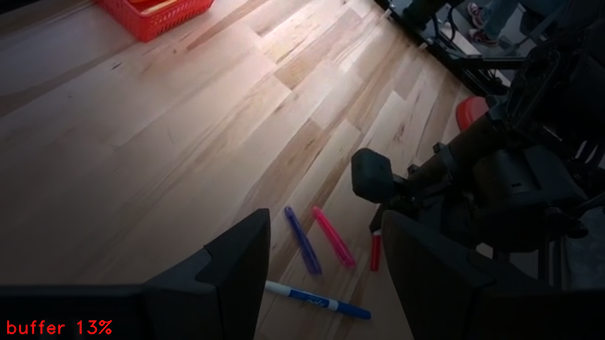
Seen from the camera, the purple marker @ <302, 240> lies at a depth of 14.3 inches.
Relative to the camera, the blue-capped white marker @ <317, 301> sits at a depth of 13.4 inches.
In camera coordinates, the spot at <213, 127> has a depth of 14.8 inches.
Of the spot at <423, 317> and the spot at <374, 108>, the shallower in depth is the spot at <423, 317>.
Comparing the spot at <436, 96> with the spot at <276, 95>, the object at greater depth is the spot at <436, 96>.
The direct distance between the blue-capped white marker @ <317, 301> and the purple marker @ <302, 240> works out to 2.7 inches.
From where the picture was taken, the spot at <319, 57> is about 20.4 inches away.
